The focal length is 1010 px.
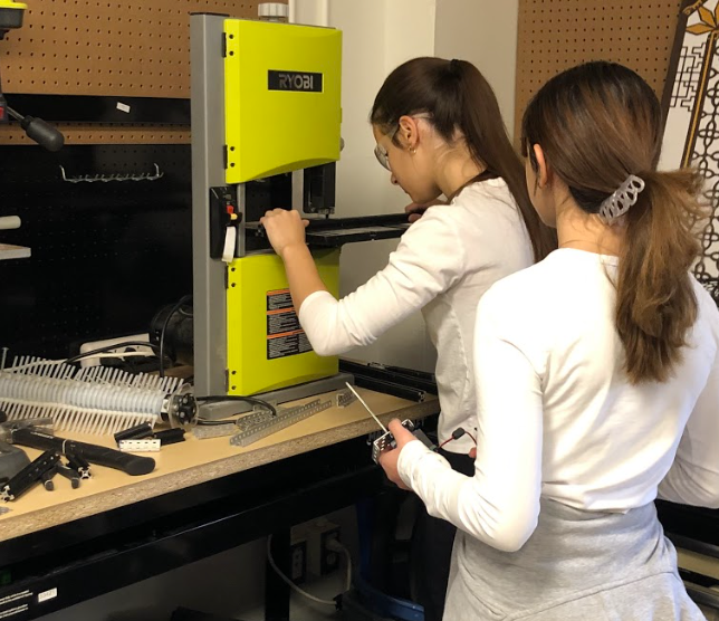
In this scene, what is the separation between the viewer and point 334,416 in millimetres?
1971

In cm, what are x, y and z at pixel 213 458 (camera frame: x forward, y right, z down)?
(169, -24, 25)

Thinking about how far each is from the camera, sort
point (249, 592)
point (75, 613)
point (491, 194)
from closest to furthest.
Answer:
point (491, 194)
point (75, 613)
point (249, 592)

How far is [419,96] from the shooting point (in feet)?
6.07

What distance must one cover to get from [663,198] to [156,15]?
1.40 meters

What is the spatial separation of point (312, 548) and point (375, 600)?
462 millimetres

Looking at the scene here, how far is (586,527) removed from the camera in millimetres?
1392

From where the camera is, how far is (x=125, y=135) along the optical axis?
225 cm

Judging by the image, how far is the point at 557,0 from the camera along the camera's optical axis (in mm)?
2901

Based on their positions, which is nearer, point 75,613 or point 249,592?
point 75,613

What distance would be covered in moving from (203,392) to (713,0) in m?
1.67

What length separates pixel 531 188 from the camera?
4.74 feet

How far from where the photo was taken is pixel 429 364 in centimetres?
285

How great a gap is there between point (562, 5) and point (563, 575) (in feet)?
6.44

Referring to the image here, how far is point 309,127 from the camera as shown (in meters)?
1.99

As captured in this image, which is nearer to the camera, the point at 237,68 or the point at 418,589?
the point at 237,68

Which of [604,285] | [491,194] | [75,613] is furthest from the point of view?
[75,613]

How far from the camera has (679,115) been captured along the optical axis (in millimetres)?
2619

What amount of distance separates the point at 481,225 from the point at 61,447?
801mm

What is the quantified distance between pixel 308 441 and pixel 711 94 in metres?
1.47

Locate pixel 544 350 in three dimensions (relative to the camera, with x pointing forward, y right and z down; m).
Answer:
(1.28, 0.23, 0.05)

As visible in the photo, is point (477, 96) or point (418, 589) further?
point (418, 589)

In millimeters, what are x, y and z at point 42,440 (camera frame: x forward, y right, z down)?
(1689, -526, 217)
